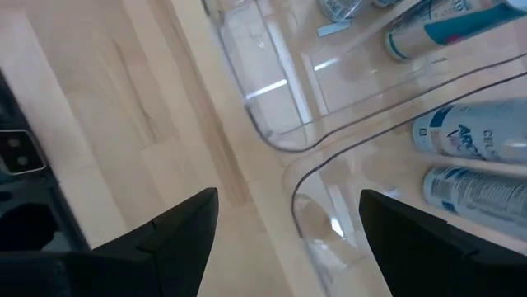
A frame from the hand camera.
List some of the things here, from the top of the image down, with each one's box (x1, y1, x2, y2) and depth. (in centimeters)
1. clear plastic bin: [203, 0, 527, 153], 30.4 cm
2. white blue beverage can: [385, 0, 527, 61], 23.7 cm
3. clear plastic bin: [284, 57, 527, 297], 31.6 cm
4. white blue beverage can: [413, 98, 527, 163], 21.4 cm
5. white blue beverage can: [423, 167, 527, 240], 22.7 cm

